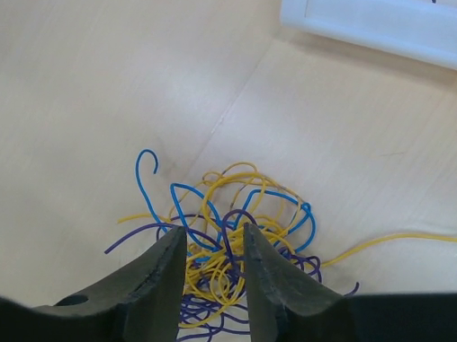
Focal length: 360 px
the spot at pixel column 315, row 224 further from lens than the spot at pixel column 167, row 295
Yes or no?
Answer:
Yes.
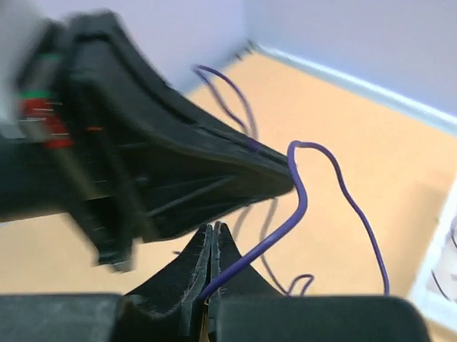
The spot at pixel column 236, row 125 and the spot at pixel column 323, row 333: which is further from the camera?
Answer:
The spot at pixel column 236, row 125 is the more distant one.
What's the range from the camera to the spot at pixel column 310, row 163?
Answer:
54.9 cm, roughly.
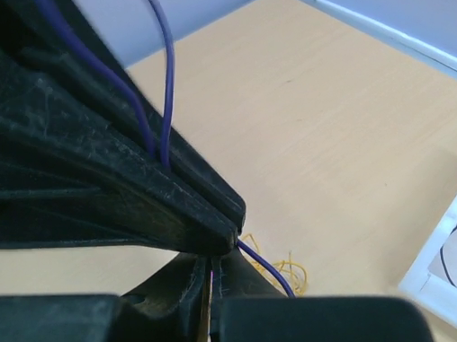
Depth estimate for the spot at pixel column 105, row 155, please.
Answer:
Its depth is about 7.9 cm.
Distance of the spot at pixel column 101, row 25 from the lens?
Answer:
Close to 57.7 cm.
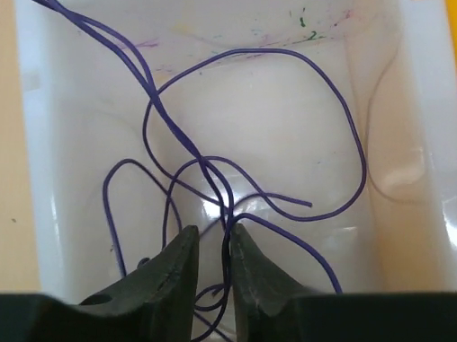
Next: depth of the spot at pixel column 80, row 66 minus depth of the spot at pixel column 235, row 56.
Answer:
-3.9 cm, approximately.
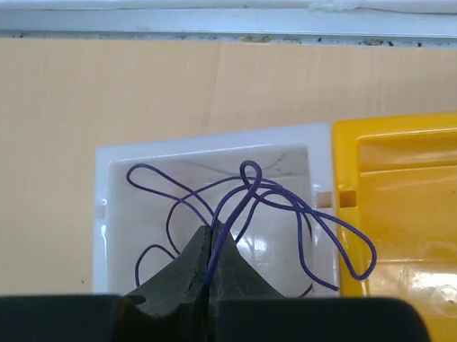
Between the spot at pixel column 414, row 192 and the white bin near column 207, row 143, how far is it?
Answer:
Straight line: 13.1 cm.
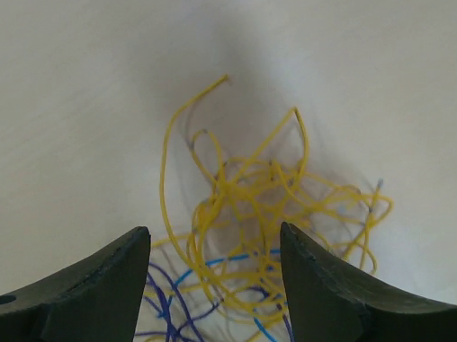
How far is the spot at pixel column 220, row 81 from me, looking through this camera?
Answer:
19.5 cm or so.
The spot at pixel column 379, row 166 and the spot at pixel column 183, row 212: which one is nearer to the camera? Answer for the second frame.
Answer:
The spot at pixel column 183, row 212 is nearer.
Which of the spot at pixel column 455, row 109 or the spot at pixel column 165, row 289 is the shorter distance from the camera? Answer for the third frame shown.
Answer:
Going with the spot at pixel column 165, row 289.
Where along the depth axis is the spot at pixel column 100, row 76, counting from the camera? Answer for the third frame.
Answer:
I'd say 8.4 cm.
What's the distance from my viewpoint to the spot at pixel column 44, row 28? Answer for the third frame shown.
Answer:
Somewhere near 7.7 cm.
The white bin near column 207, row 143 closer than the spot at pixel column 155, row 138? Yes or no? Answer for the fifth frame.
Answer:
Yes.
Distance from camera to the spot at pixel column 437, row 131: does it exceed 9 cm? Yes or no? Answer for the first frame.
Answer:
Yes.
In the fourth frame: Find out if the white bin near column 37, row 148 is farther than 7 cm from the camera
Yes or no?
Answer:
Yes.
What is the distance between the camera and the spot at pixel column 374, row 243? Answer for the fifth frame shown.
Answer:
Approximately 21.4 cm.
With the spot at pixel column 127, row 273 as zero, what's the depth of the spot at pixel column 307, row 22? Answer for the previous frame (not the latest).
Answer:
About 7.4 cm further away.
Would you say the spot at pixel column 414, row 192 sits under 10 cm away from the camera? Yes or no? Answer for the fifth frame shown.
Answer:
No.
